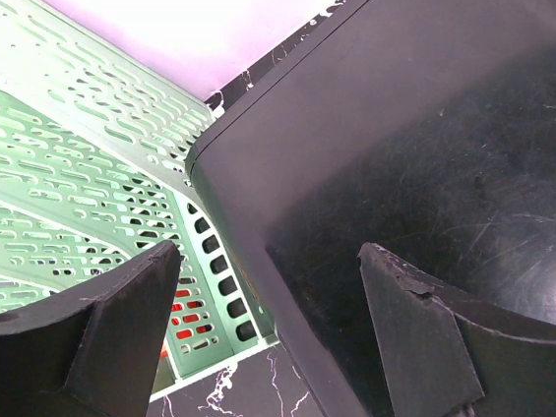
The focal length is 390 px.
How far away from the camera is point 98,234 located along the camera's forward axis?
11.88 inches

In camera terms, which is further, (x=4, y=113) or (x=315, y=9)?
(x=315, y=9)

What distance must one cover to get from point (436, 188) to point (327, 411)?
0.105 meters

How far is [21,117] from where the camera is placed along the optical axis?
0.973ft

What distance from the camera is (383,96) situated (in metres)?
0.160

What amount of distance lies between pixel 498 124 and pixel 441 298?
8.5 cm

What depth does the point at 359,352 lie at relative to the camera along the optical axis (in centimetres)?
15.3

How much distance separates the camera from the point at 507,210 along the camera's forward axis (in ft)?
0.450

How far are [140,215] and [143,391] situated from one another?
26.3cm

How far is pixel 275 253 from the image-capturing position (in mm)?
174

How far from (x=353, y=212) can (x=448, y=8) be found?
92 millimetres

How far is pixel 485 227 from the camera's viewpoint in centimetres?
14.0

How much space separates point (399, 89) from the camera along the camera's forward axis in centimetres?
15.8

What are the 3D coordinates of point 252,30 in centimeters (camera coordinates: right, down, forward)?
(-2.5, -17.2, 36.7)

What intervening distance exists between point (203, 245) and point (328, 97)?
0.882ft

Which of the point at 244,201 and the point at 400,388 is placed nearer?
the point at 400,388

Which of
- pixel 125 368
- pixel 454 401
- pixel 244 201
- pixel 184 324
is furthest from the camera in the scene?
pixel 184 324

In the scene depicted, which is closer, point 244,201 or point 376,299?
point 376,299

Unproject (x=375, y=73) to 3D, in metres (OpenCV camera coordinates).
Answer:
(0.041, -0.058, 0.162)

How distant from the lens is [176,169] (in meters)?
0.291

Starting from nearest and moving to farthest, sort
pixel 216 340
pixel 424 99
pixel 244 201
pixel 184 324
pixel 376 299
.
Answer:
pixel 376 299 → pixel 424 99 → pixel 244 201 → pixel 184 324 → pixel 216 340

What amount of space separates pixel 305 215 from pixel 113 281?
0.089 m

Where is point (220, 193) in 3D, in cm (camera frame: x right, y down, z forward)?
(-2.8, -0.8, 19.0)
